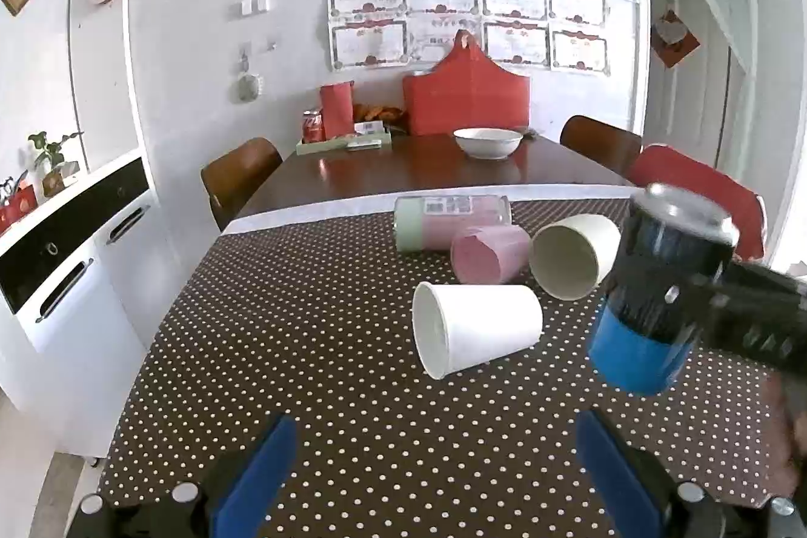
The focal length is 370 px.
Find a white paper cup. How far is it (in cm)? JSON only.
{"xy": [463, 326], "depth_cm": 25.4}
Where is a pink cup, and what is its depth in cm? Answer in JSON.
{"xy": [487, 255], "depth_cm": 35.2}
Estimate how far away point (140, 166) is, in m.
1.056
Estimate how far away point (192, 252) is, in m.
1.378
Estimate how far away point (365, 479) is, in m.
0.220
